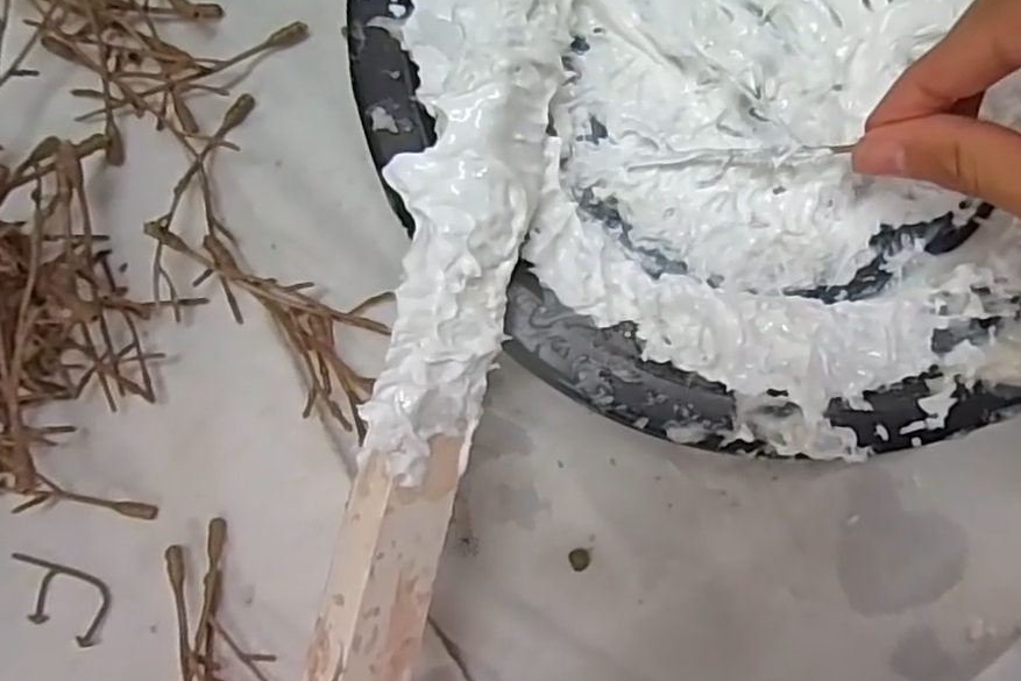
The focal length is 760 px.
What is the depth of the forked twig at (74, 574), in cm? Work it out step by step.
Endpoints: (11, 556), (112, 600)
Actual size ≈ 3.8 cm
Size in pixels = √((112 - 11)² + (600 - 556)²) = 110 px
Distance from the camera = focal length · actual size / size in pixels = 760 · 3.8 / 110 = 26.3 cm
